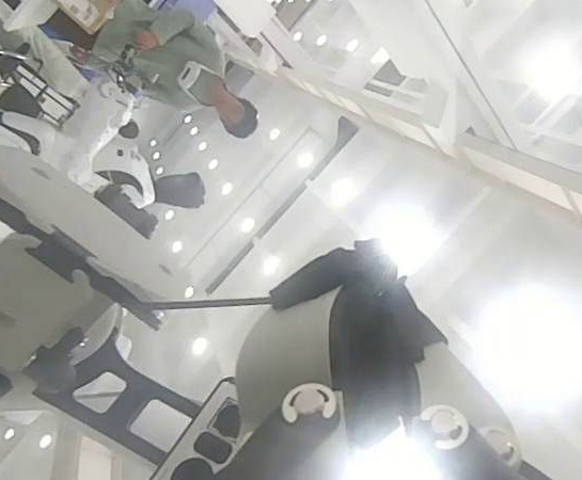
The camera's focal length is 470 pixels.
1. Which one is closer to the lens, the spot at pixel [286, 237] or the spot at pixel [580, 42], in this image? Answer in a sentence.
The spot at pixel [580, 42] is closer.
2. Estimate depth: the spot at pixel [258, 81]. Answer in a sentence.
It's roughly 7.87 m from the lens.
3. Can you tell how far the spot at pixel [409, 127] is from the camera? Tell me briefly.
About 6.22 m from the camera.
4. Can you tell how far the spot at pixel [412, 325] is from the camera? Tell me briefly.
Roughly 0.12 m from the viewpoint.
